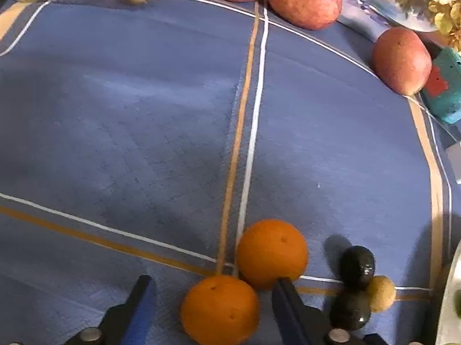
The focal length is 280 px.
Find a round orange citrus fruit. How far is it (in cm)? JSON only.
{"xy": [220, 309], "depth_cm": 10.9}
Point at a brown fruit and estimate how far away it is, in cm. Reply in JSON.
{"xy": [399, 57], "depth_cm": 20.3}
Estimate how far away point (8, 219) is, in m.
0.12
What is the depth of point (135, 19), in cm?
17.7
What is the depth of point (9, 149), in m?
0.13
